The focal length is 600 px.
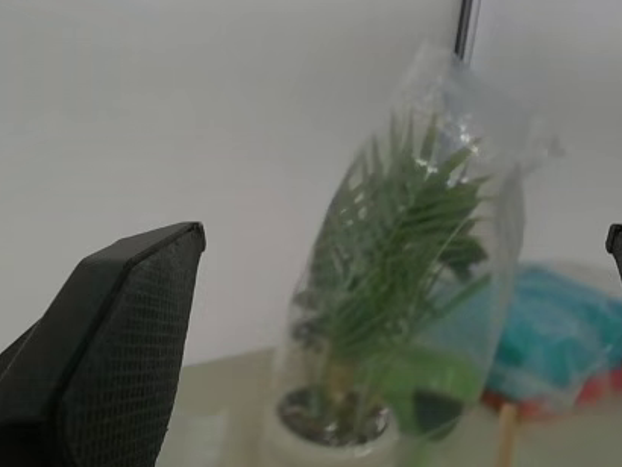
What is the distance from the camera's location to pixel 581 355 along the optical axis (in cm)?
58.4

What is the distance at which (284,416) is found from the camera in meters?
0.428

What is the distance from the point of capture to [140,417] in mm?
78

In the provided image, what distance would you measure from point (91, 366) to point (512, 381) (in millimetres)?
553

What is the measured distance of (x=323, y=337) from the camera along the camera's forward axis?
1.376 feet

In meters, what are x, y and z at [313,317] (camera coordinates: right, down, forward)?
(0.002, 0.057, 0.417)

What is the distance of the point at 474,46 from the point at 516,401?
1.516ft

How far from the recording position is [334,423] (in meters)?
0.428

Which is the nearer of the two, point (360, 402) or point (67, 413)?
point (67, 413)

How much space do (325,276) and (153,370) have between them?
331 millimetres

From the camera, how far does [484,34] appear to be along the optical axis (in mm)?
778

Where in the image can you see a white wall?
(173, 32)

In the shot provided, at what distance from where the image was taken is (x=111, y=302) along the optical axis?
7.2 cm

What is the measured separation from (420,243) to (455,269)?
2.23 inches

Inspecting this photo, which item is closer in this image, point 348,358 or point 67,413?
point 67,413

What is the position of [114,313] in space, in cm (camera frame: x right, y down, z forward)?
(-2.2, 0.9, 7.1)

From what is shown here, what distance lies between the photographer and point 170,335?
0.293 ft
